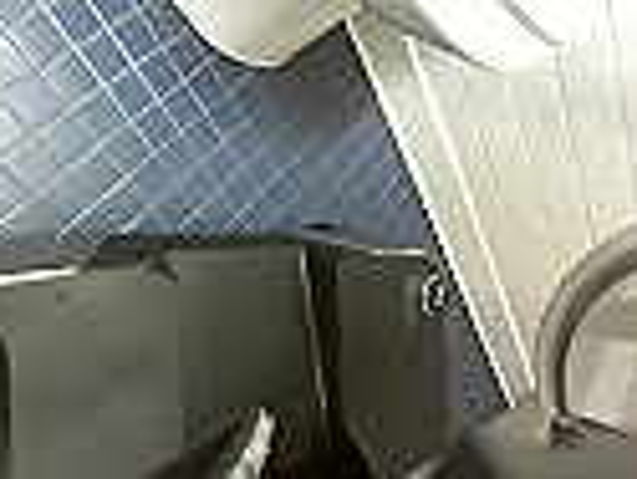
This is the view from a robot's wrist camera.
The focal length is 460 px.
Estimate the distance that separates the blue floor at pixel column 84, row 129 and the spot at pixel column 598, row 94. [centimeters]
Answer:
66.0
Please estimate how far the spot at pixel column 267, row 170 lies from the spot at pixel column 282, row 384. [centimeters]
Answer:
40.3
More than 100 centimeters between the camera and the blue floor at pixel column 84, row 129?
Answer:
no
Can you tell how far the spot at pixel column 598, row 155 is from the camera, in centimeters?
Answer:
64.7
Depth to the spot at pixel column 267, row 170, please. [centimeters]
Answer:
77.5
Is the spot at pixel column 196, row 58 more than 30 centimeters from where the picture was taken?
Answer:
yes
